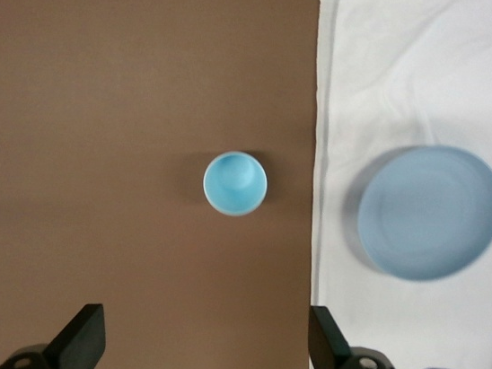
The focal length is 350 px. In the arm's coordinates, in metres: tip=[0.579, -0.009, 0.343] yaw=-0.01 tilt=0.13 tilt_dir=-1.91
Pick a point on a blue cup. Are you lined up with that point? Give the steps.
Blue cup: at (234, 179)
Spot straight below the gripper: (230, 190)
Gap right in the image ~ 0.006 m
Gap up in the image ~ 0.015 m
Image right, in the arm's axes = (cos(yaw), sin(yaw)) = (cos(-0.01), sin(-0.01)) = (1.000, -0.010)
Image up, in the arm's axes = (-sin(yaw), cos(yaw)) = (0.010, 1.000)
Move = gap right * image right + gap up * image up = 0.006 * (1.000, -0.010) + 0.015 * (0.010, 1.000) = (0.006, 0.015) m
Goal = tip + move = (0.579, -0.009) + (0.006, 0.015) = (0.585, 0.006) m
Distance to move = sqrt(0.006**2 + 0.015**2) = 0.016 m
Lined up (within 0.02 m)? 0.016 < 0.02, so yes
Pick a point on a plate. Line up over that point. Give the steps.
Plate: at (432, 206)
Spot straight below the gripper: (230, 190)
Gap right in the image ~ 0.285 m
Gap up in the image ~ -0.029 m
Image right, in the arm's axes = (cos(yaw), sin(yaw)) = (cos(-0.01), sin(-0.01)) = (1.000, -0.010)
Image up, in the arm's axes = (-sin(yaw), cos(yaw)) = (0.010, 1.000)
Move = gap right * image right + gap up * image up = 0.285 * (1.000, -0.010) + (-0.029) * (0.010, 1.000) = (0.285, -0.032) m
Goal = tip + move = (0.579, -0.009) + (0.285, -0.032) = (0.864, -0.041) m
Distance to move = sqrt(0.285**2 + (-0.032)**2) = 0.287 m
Lined up before moving (within 0.02 m)? 0.287 >= 0.02, so no
